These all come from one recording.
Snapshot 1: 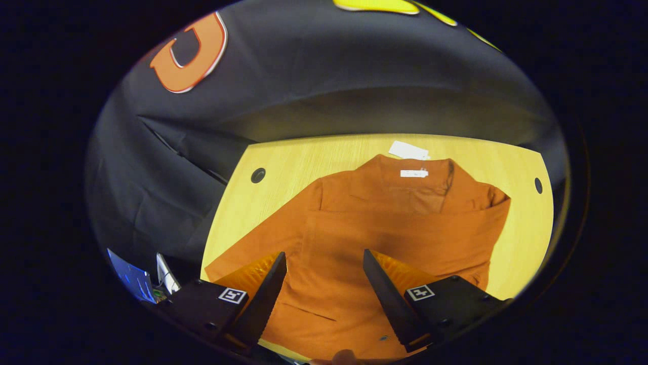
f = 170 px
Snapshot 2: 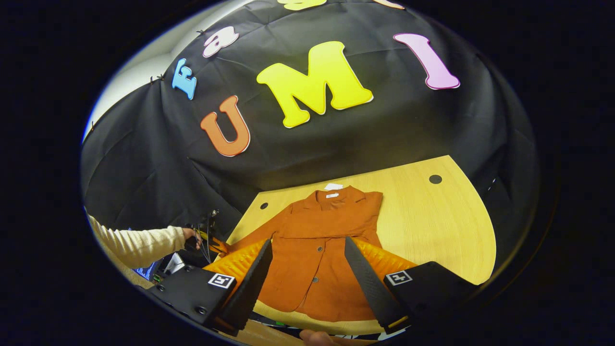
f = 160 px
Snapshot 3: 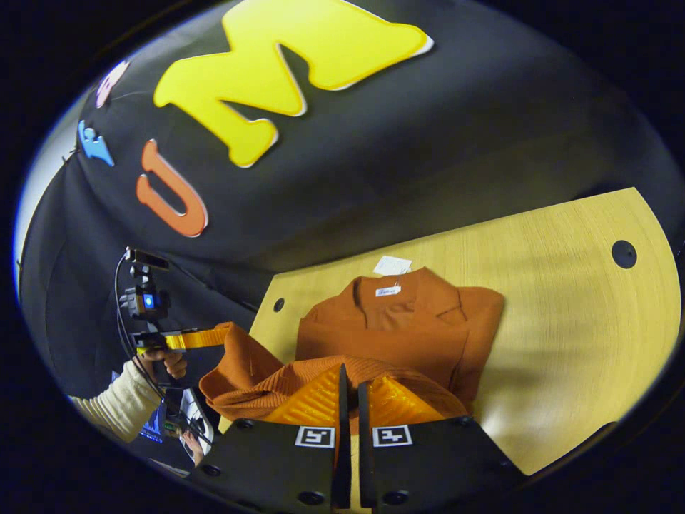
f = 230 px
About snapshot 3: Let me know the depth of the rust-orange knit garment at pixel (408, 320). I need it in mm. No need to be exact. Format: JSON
{"answer_mm": 371}
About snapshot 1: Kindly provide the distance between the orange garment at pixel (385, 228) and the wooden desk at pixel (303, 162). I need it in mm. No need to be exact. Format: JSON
{"answer_mm": 269}
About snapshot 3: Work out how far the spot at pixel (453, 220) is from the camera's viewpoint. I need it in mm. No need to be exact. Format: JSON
{"answer_mm": 361}
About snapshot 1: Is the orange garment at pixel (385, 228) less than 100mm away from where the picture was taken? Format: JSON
{"answer": false}
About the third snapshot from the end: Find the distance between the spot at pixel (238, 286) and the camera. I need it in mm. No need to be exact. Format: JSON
{"answer_mm": 77}
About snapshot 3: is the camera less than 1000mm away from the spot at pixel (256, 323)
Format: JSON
{"answer": true}
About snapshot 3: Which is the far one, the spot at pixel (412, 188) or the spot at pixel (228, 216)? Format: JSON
{"answer": "spot at pixel (228, 216)"}
